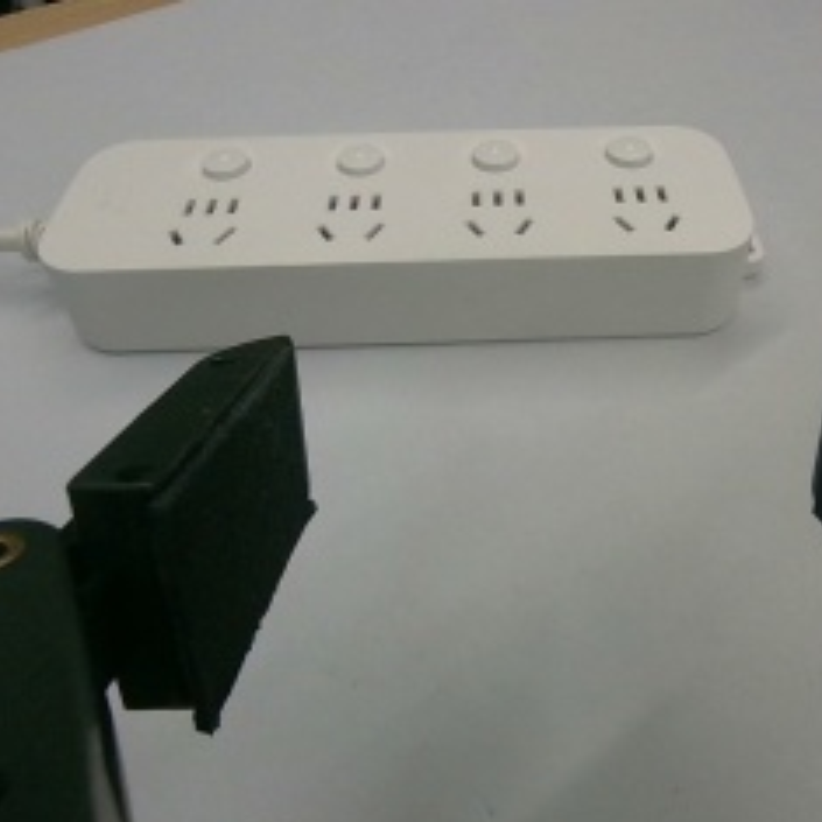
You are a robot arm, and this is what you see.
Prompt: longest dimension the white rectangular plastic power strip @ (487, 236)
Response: Around 20.1 cm.

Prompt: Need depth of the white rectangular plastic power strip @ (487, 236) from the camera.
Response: Around 21.5 cm.

